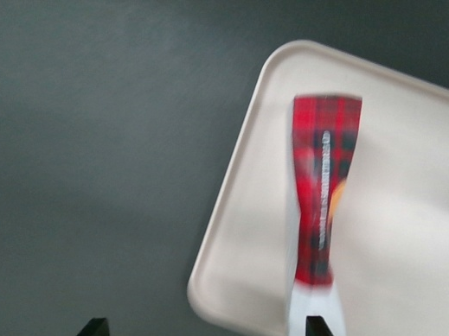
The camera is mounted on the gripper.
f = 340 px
[request] What's the lateral misalignment of the box at [325, 208] relative to the jaws in m? Round it.
[reply] right: 0.07 m
[request] What's the lateral misalignment of the tray at [435, 217] relative to the jaws in m? Round it.
[reply] right: 0.20 m
[request] Would the hand remain short of the tray at [435, 217] following a 0.3 m forward move along its axis?
[reply] no
[request] How far must the end effector move forward until its tips are level with the box at [325, 208] in m? Round it.
[reply] 0.05 m
[request] Which one, up or down in the camera frame, makes the tool point straight at the tray at [435, 217]?
[reply] up
